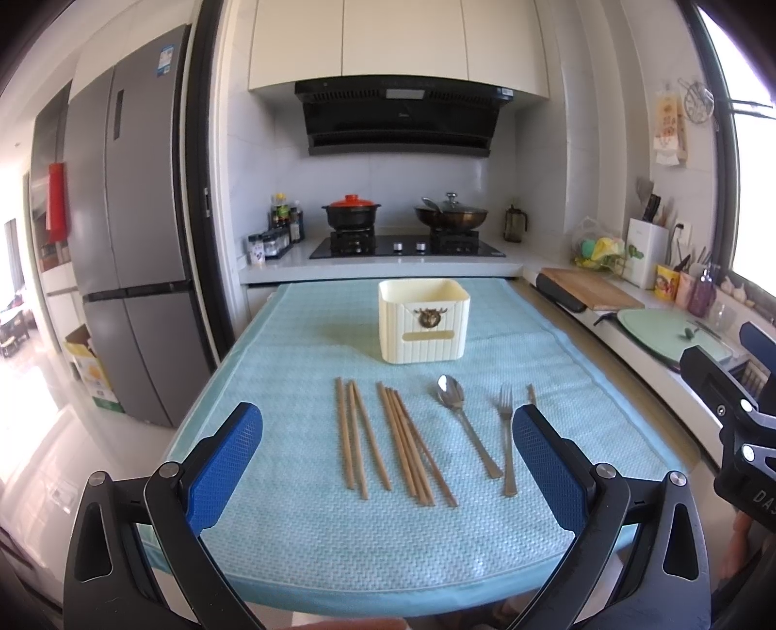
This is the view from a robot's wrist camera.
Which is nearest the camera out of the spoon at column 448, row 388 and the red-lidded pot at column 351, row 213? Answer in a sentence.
Looking at the spoon at column 448, row 388 and the red-lidded pot at column 351, row 213, the camera sits closer to the spoon.

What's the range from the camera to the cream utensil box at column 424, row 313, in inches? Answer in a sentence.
The camera sees the cream utensil box at column 424, row 313 at a depth of 20.1 inches.

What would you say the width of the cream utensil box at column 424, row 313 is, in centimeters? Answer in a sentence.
The estimated width of the cream utensil box at column 424, row 313 is 16.0 centimeters.

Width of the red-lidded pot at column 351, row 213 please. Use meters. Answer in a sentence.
Measured across, the red-lidded pot at column 351, row 213 comes to 0.199 meters.

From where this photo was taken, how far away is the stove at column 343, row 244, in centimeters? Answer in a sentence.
Along the camera's viewing axis, the stove at column 343, row 244 is 117.6 centimeters out.

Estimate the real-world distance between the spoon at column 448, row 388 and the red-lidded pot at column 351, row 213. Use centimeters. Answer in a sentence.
In the real scene, the spoon at column 448, row 388 and the red-lidded pot at column 351, row 213 are separated by 88.7 centimeters, point to point.

